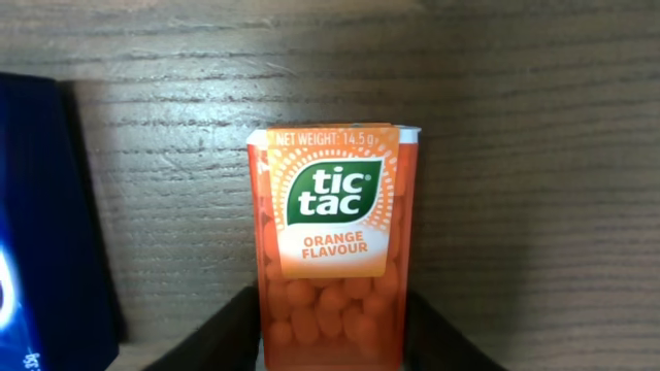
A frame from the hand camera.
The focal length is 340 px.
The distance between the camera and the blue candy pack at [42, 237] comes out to 7.8 centimeters.
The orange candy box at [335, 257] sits 7.6 centimeters from the camera.
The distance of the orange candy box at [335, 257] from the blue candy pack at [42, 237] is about 6.9 centimeters.
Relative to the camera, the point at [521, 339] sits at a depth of 9.9 centimeters.
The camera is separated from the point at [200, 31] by 7.9 centimeters.
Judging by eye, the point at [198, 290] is 9.4 centimeters from the camera.
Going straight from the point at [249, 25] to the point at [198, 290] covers 7.1 centimeters.
